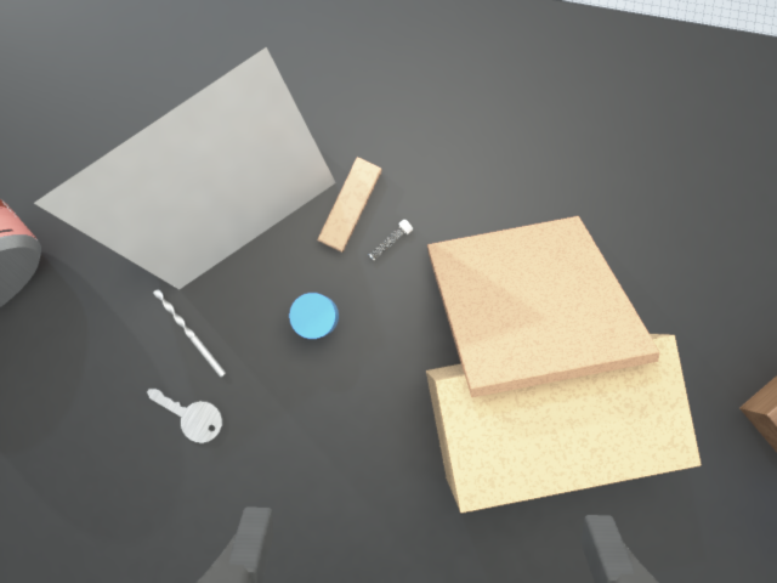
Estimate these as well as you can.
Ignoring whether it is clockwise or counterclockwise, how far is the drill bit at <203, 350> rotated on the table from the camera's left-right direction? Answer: 51 deg
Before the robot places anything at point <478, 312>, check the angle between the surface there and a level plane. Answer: 46 deg
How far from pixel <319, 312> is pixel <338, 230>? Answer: 52 millimetres
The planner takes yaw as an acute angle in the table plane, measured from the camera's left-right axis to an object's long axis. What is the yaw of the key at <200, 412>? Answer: 14 deg
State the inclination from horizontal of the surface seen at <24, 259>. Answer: 90 deg
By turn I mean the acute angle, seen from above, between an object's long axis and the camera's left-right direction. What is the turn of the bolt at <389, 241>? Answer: 42 deg
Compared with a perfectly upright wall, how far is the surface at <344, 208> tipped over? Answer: 90 deg
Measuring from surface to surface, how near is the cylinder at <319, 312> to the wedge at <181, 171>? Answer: 45 millimetres
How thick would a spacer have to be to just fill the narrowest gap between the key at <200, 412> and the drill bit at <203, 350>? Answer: 16 millimetres
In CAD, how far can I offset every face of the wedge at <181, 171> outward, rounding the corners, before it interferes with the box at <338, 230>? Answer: 6 millimetres
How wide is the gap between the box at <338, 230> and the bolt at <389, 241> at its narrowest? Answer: 14 millimetres
